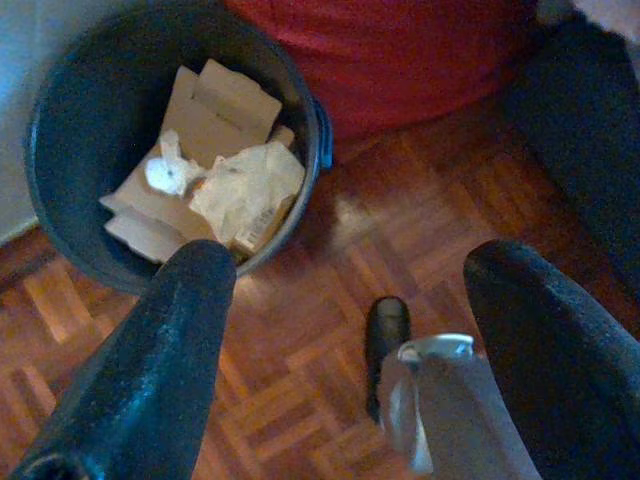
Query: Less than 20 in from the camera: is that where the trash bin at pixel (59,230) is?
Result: yes
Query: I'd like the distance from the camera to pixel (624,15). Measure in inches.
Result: 12.5 in
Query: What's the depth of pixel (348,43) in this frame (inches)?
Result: 15.7 in
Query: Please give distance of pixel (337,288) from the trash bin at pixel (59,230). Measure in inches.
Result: 14.9 in
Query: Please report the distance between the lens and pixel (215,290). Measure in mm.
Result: 83 mm
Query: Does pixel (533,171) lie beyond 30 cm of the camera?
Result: yes
